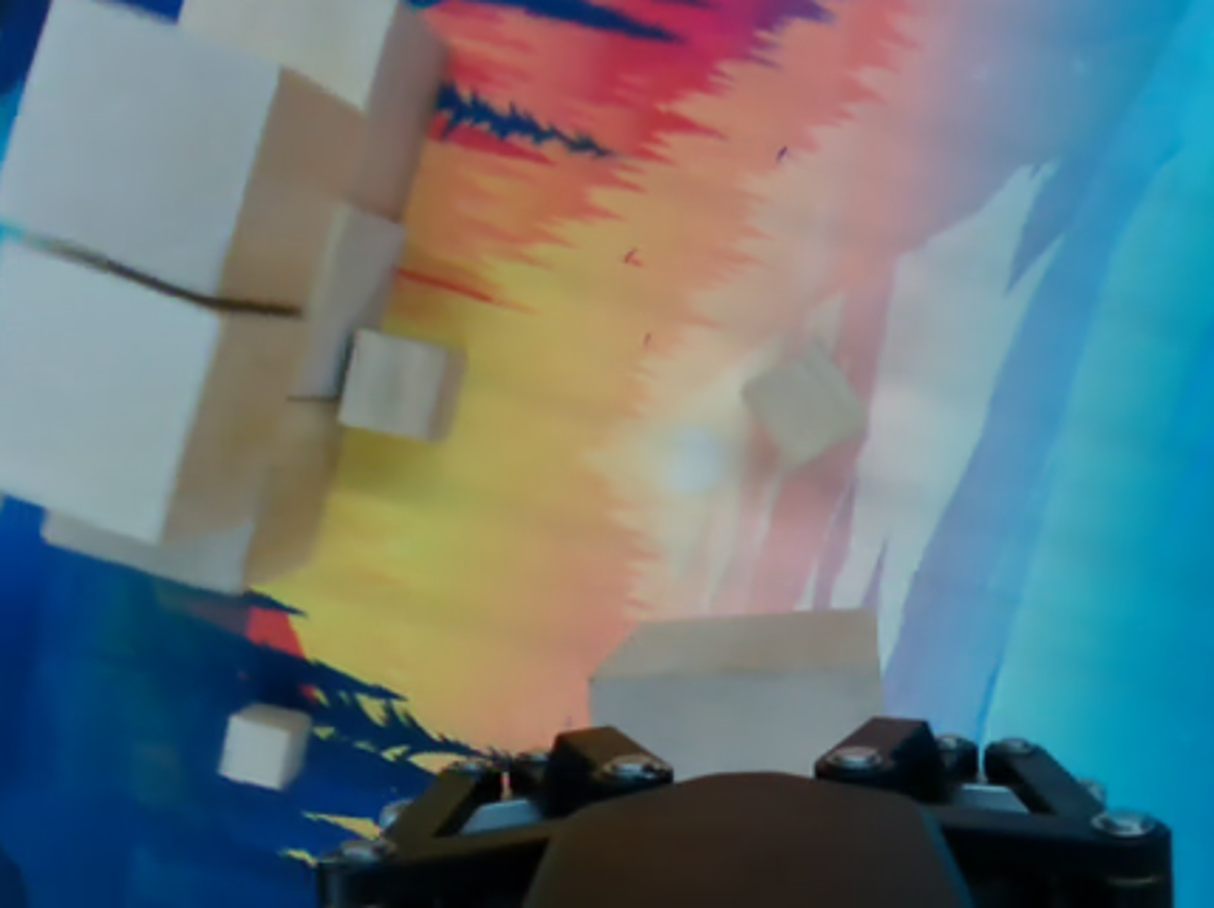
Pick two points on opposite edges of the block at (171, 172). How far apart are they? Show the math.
True size ≈ 5.9 cm
Opposite edges: (135, 269), (219, 44)
Size in the image = √((219 - 135)² + (269 - 44)²) = 240 px
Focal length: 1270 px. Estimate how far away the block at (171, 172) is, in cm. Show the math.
Depth = focal length × true size / size in the image = 1270 × 5.9 / 240 = 31.2 cm
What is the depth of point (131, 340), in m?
0.32
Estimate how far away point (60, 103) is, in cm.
31.3
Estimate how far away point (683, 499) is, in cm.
43.6
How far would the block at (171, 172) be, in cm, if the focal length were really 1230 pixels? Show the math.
Depth = focal length × true size / size in the image = 1230 × 5.9 / 240 = 30.2 cm
